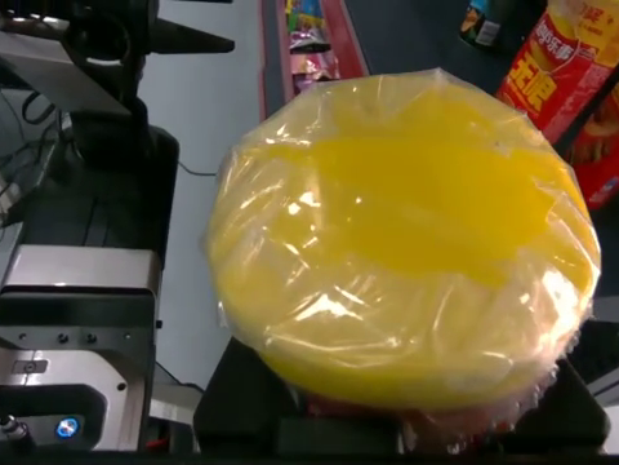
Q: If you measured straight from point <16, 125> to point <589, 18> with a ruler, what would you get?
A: 1.87 metres.
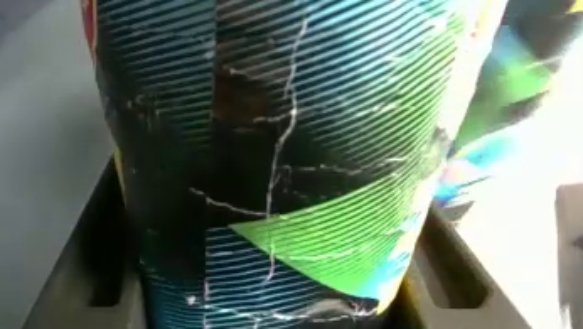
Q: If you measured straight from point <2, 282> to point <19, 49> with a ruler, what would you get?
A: 0.20 metres.
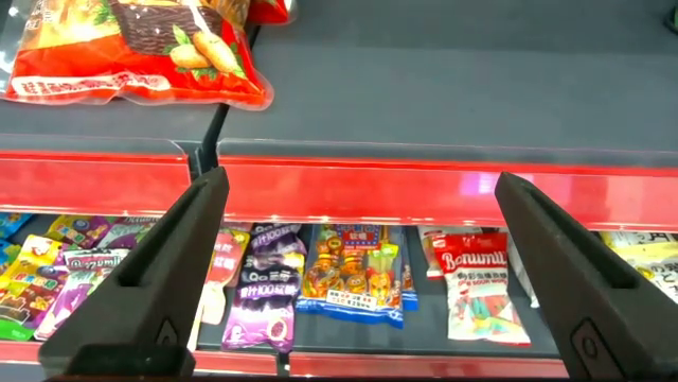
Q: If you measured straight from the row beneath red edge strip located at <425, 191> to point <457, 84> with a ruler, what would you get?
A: 0.09 metres.
